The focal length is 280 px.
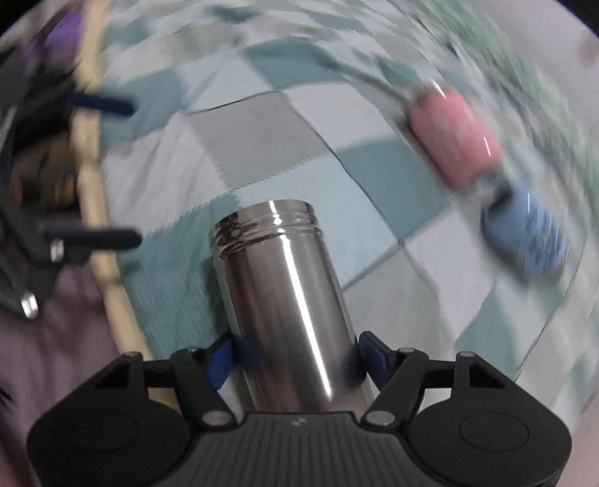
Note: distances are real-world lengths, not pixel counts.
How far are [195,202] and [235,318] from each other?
0.10 m

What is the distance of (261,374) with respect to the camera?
112 millimetres

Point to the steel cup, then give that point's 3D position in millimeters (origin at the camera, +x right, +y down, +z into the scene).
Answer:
(288, 299), at (-5, 12, 114)

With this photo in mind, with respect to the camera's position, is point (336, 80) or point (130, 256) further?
point (336, 80)

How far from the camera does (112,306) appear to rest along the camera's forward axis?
143 mm

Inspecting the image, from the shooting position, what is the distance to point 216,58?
23.4 cm

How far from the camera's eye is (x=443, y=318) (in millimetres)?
211

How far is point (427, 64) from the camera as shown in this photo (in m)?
0.40

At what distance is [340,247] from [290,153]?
9.3 centimetres

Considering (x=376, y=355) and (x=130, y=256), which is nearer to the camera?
(x=376, y=355)

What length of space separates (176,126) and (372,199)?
18.4 centimetres

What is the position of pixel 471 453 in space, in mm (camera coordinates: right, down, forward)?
(34, 37, 39)

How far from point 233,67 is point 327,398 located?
1.046 ft

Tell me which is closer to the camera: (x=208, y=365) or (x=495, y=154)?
(x=208, y=365)

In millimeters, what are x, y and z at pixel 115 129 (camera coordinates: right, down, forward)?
(-164, -124, 182)

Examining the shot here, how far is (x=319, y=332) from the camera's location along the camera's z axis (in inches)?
4.45

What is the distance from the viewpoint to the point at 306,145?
0.767 ft

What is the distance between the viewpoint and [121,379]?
7.2cm
